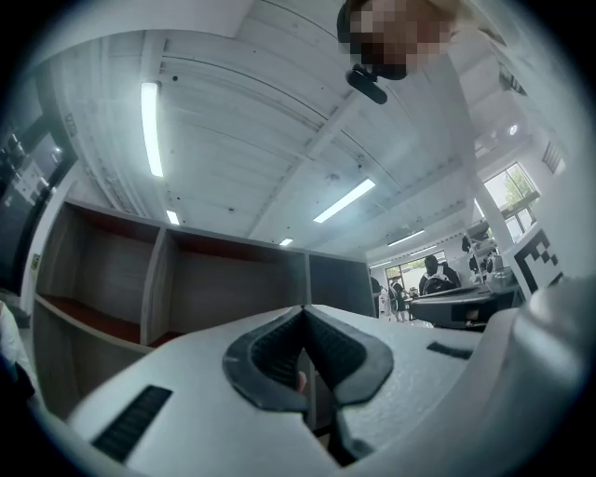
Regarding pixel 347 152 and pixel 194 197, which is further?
pixel 194 197

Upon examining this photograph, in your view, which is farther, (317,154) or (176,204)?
(176,204)

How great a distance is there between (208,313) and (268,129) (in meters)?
1.87

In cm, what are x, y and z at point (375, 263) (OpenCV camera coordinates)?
(270.4, 90.7, 458.4)

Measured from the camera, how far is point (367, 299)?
423mm

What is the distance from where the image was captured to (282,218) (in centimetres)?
321.1

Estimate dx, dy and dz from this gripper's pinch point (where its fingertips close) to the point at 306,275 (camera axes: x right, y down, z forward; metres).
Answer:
(0.010, 0.035, 0.212)

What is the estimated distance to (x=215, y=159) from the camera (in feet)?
5.60

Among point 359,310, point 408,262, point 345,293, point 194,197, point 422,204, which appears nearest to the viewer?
point 359,310

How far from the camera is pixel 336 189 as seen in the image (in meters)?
2.40

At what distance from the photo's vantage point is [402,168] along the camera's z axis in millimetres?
1882

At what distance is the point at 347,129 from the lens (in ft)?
4.63

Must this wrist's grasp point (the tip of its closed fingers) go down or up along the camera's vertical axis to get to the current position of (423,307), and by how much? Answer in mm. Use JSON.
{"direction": "down", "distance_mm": 27}

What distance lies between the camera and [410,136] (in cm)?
136.5

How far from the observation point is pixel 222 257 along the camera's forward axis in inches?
14.07

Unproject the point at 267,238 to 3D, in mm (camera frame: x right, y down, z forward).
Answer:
(-954, 41, 4180)

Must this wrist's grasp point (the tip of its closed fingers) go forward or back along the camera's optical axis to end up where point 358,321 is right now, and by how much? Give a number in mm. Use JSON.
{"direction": "back", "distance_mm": 34}

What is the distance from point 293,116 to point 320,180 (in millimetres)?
1082

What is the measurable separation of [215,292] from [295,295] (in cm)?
20.7

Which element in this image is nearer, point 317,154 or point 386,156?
point 317,154

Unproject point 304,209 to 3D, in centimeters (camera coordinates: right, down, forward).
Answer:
(9.9, -60.0, 291.7)

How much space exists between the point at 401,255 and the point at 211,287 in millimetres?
5419

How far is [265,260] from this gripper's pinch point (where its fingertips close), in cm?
30.0

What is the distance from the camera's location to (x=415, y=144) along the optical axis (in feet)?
4.78

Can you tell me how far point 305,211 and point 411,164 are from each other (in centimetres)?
215.6

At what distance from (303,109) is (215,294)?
5.949 feet

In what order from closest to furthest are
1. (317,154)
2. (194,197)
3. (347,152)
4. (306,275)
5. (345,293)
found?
1. (306,275)
2. (345,293)
3. (317,154)
4. (347,152)
5. (194,197)
